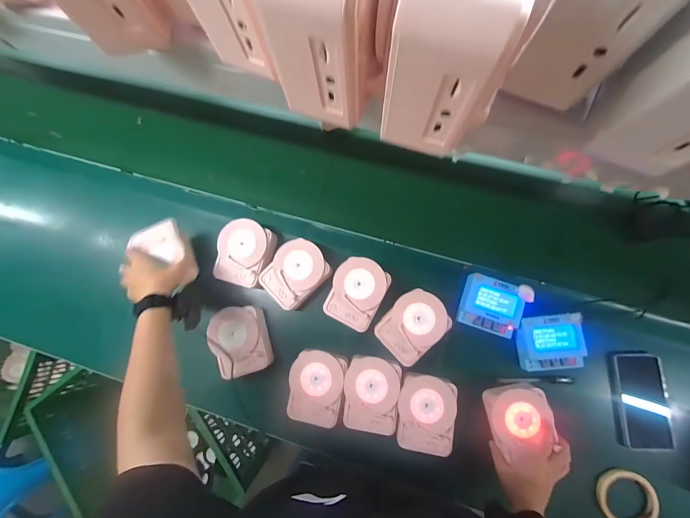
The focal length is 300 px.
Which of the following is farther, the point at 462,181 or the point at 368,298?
the point at 462,181

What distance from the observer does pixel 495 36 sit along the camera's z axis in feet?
0.348

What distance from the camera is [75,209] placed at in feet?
3.141

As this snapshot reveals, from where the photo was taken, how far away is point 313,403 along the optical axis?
0.553 m

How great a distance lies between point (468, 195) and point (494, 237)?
0.436 feet

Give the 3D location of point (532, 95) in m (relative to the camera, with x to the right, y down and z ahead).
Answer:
(0.114, -0.099, 0.182)

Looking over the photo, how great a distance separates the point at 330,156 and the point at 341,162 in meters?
0.036

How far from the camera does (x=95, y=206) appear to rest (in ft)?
3.265

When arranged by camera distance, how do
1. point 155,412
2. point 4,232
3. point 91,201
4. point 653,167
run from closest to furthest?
point 653,167 → point 155,412 → point 4,232 → point 91,201

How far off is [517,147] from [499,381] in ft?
1.647

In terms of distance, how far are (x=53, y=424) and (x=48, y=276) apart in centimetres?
52.6

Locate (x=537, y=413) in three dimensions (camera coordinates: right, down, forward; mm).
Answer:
(335, 269, 521)

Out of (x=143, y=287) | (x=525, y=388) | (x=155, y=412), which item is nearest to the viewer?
(x=155, y=412)

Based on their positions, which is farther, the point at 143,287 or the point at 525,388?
the point at 525,388

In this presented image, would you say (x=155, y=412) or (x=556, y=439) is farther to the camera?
(x=556, y=439)

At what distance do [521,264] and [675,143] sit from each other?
62.8 centimetres

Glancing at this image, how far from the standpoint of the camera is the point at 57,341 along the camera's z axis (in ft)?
3.535

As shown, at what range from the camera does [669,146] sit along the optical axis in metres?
0.147

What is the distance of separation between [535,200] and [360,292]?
1.533 feet

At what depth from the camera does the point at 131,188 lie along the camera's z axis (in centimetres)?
98.5

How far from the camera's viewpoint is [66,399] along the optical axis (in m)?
1.073

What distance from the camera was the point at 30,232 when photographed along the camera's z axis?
85.7 cm

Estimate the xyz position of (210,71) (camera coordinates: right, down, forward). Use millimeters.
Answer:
(-110, -153, 245)
